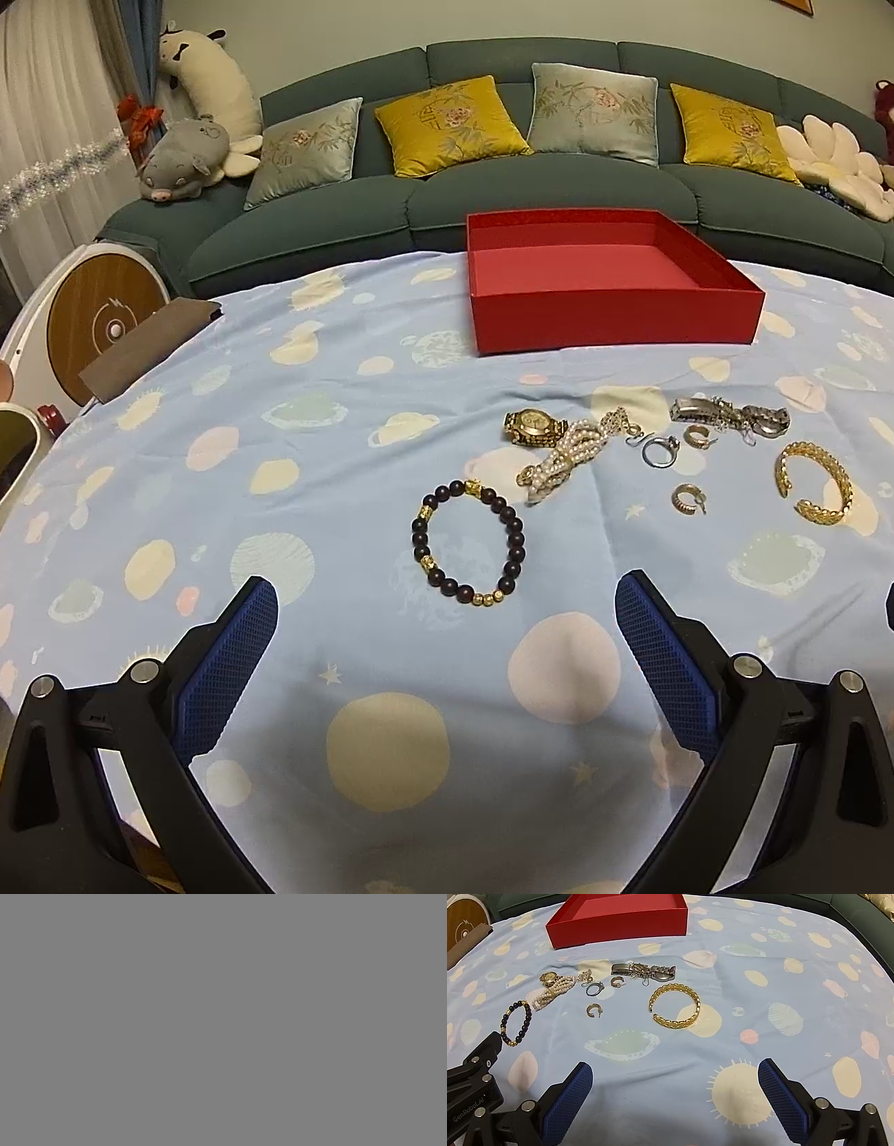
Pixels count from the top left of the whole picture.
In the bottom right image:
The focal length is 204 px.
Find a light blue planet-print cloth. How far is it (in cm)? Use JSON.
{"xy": [788, 985], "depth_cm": 24.8}
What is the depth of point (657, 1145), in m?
0.13
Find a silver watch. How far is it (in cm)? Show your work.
Position in the image: (663, 975)
Edge pixels: (611, 970), (674, 975)
Size in the image = √((674 − 611)² + (975 − 970)²) = 63 px
Real size ≈ 8.4 cm
Depth = focal length × real size ÷ size in the image = 204 × 8.4 ÷ 63 = 27.2 cm
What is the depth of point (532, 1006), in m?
0.22
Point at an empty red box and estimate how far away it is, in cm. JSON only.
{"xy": [621, 924], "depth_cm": 29.3}
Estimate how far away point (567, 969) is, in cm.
27.0
